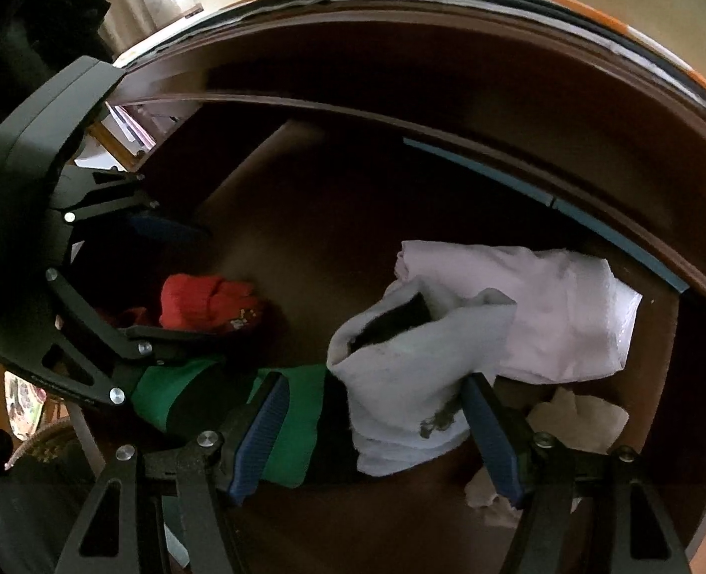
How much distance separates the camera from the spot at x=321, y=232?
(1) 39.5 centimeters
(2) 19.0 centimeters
2
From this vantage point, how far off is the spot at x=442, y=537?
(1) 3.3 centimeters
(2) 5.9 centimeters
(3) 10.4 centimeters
3
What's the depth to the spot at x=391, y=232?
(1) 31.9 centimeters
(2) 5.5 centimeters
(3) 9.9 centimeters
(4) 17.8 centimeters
4
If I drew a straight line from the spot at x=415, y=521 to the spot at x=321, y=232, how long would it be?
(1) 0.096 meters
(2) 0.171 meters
2
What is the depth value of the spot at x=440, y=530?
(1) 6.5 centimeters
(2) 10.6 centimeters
2
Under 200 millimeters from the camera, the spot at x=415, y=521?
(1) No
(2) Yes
2
